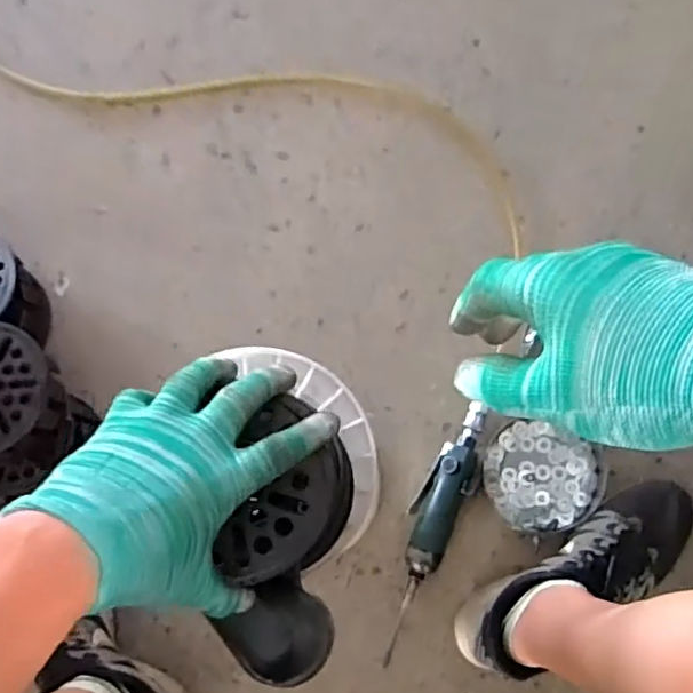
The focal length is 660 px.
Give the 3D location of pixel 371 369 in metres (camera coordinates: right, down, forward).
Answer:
(0.031, 0.036, 0.774)

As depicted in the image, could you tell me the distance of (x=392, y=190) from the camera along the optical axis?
0.82 meters

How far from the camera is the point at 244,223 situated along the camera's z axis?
0.83 meters

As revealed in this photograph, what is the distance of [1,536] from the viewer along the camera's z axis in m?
0.33

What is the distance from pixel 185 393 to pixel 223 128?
51.7 centimetres

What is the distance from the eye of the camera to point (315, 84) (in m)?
0.86

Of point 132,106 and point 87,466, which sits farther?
point 132,106

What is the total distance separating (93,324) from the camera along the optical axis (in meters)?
0.81

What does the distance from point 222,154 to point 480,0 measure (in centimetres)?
34.2

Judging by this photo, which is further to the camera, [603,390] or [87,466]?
[87,466]

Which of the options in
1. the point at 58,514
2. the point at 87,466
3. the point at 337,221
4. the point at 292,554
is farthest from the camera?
the point at 337,221

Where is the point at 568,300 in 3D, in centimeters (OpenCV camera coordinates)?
(8.8, -1.5, 26.3)

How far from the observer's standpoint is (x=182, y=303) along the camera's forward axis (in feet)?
2.67

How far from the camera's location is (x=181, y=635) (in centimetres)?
71.3

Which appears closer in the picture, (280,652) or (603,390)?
(603,390)

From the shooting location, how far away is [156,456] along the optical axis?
0.39m

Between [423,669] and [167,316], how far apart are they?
1.627 feet

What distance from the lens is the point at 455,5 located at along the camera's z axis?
856 mm

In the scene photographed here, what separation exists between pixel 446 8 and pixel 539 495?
564 mm

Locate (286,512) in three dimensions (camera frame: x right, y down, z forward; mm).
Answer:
(-39, 115, 435)

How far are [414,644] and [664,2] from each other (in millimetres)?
766

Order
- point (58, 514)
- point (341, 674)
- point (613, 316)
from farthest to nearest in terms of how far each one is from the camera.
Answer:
point (341, 674) → point (58, 514) → point (613, 316)

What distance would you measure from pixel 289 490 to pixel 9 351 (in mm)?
416
